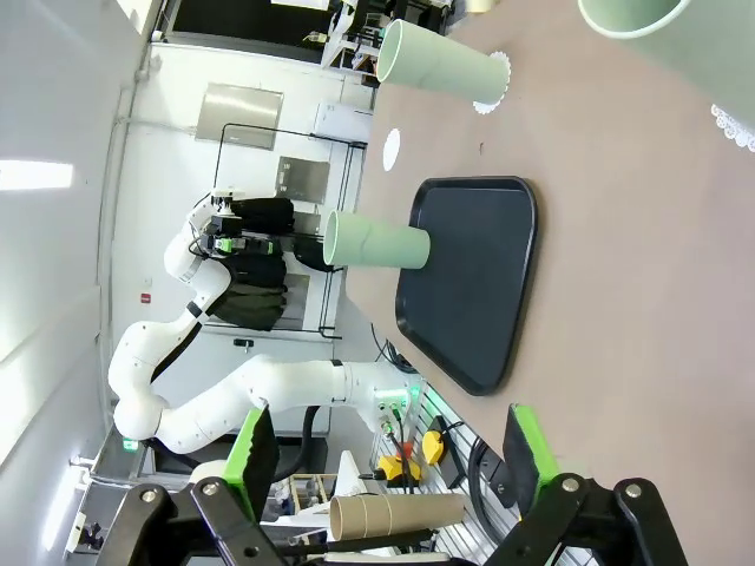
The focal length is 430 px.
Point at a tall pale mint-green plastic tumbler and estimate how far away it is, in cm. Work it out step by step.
Pixel: (358, 241)
Opposite edges: (325, 237), (430, 244)
Size in pixels = sqrt((430 - 325)^2 + (244 - 237)^2) = 105 px
Actual size: about 16.8 cm
Distance = focal length * actual size / size in pixels = 430 * 16.8 / 105 = 68.8 cm
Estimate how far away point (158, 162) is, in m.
3.77
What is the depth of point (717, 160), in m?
0.23
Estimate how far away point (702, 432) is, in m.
0.23
